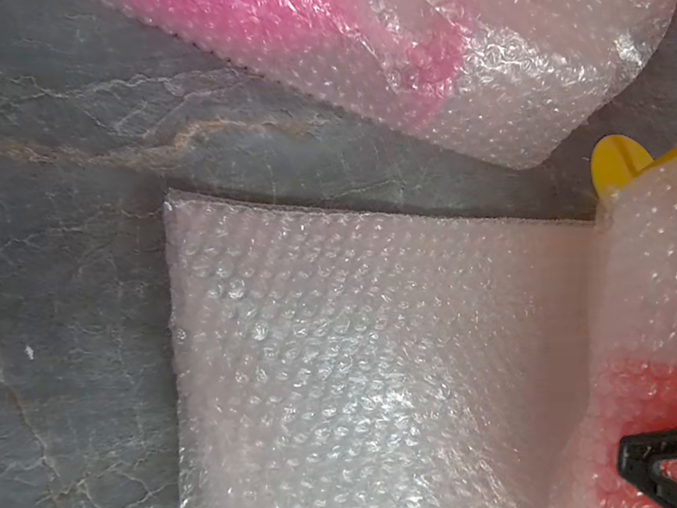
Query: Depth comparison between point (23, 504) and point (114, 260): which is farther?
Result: point (114, 260)
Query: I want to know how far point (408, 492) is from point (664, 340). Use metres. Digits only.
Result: 0.134
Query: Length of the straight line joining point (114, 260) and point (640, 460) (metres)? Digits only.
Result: 0.245
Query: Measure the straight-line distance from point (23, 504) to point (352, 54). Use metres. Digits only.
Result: 0.243
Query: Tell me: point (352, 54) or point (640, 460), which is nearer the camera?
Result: point (640, 460)
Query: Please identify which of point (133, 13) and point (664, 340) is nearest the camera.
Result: point (664, 340)
